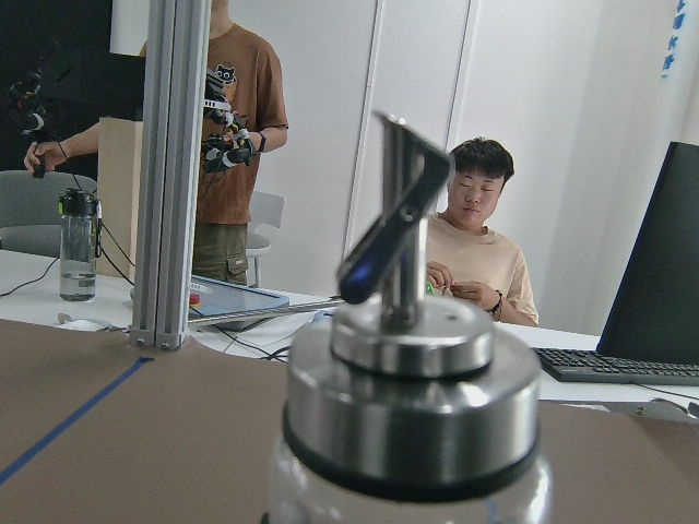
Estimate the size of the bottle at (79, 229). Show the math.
True span ≈ 23.8 cm
Edges: (79, 190), (79, 300)
Span in pixels = 300 - 190 = 110 px
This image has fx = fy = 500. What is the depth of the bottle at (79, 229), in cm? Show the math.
Distance = focal length * true span / span in pixels = 500 * 23.8 / 110 = 108.2 cm
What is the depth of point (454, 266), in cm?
161.2
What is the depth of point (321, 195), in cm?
254.2
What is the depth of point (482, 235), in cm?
166.7
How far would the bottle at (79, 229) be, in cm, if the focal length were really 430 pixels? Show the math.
Distance = focal length * true span / span in pixels = 430 * 23.8 / 110 = 93.0 cm
